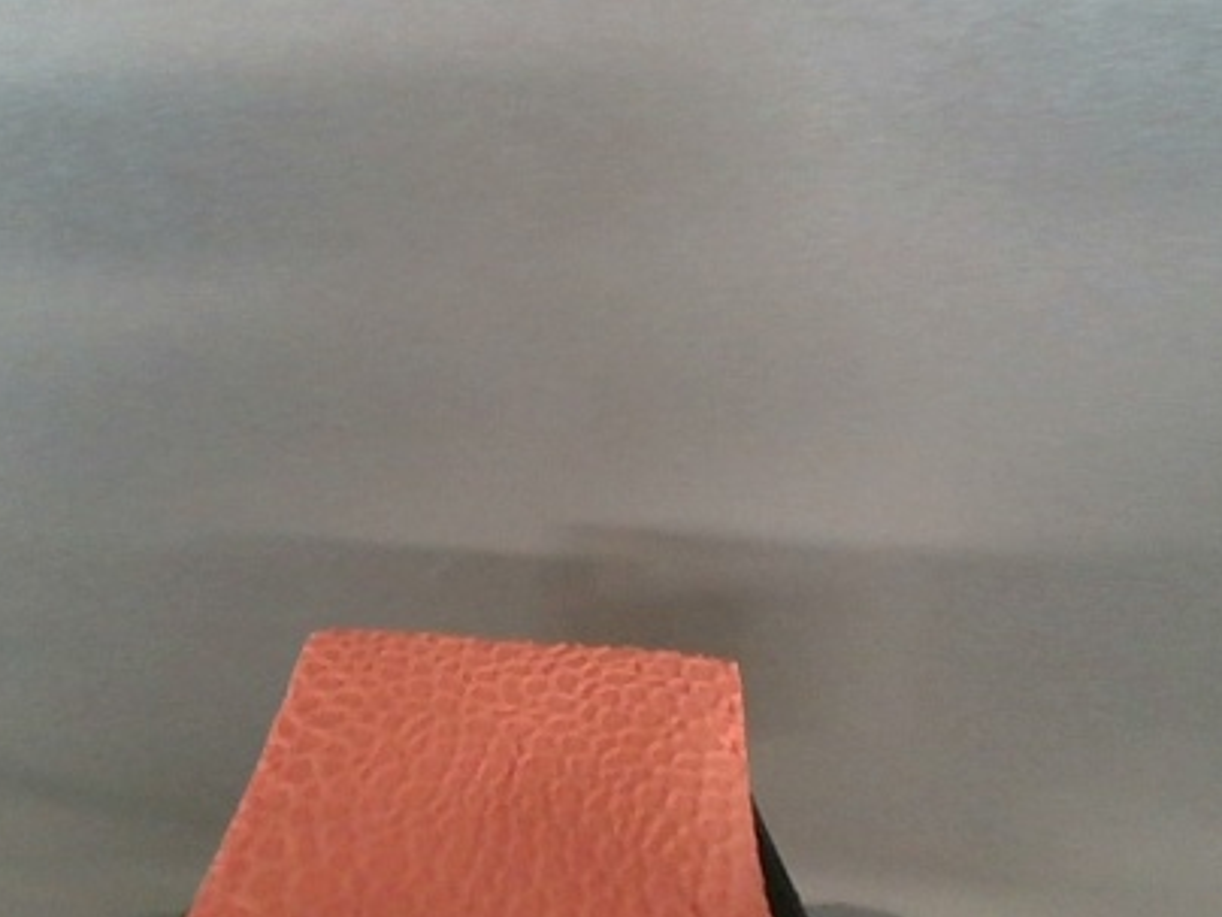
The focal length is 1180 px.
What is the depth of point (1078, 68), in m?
0.177
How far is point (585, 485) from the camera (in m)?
0.204
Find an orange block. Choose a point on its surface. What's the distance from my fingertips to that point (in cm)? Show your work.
Where the fingertips would meet: pixel (511, 839), depth ≈ 16.4 cm
Orange block: pixel (482, 909), depth ≈ 11.9 cm
Ahead = object depth − fingertip depth = 11.9 − 16.4 = -4.5 cm
Right of the fingertips ≈ 0.0 cm
Down from the fingertips ≈ -0.9 cm
Total distance = √(ahead² + right² + down²) = √((-4.5)² + 0.0² + (-0.9)²) = 4.6 cm
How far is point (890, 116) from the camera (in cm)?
18.2
